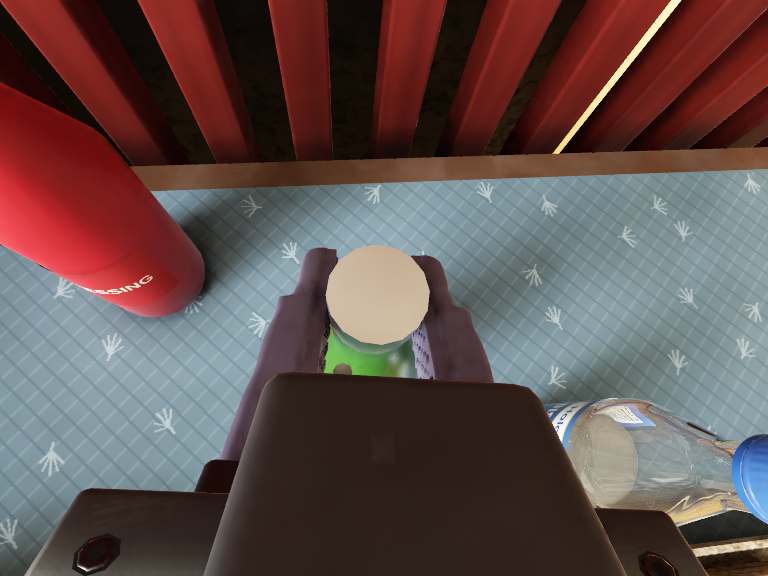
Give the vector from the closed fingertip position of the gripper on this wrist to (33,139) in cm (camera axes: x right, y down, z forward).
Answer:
(-14.3, -5.7, 2.2)

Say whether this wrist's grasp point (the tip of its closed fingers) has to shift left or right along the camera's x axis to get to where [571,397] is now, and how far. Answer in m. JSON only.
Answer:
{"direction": "right", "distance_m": 0.163}

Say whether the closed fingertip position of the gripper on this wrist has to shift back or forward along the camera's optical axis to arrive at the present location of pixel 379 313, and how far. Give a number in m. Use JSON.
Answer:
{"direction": "back", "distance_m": 0.050}

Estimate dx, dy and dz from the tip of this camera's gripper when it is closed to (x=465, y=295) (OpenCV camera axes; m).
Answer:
(0.076, 0.012, 0.231)

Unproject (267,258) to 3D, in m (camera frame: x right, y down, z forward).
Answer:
(-0.102, -0.026, 0.394)

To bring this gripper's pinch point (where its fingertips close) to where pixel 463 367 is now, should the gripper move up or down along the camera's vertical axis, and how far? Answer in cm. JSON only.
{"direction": "down", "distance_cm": 2.4}

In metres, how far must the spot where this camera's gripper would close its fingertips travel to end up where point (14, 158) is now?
0.156

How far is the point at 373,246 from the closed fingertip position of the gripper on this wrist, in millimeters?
45

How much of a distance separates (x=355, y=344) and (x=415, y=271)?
0.026 metres

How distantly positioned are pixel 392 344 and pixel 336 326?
1.6 centimetres

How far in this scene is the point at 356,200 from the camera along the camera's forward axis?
417 mm

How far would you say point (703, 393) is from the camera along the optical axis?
1.288 feet

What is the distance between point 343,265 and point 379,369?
6.6cm

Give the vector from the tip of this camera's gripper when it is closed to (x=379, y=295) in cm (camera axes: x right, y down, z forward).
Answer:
(0.3, 0.8, -4.9)

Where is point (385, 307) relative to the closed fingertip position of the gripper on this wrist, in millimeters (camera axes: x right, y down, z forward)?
(5, 11, -50)

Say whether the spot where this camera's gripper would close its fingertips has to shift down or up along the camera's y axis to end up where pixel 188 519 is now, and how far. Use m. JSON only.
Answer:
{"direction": "down", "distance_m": 0.035}

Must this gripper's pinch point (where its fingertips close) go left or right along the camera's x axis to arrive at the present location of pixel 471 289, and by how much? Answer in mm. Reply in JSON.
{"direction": "right", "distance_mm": 82}

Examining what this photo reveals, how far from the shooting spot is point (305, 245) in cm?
40.0

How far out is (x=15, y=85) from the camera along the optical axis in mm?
385

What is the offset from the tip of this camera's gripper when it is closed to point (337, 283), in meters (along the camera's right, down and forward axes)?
(-0.008, 0.005, -0.049)
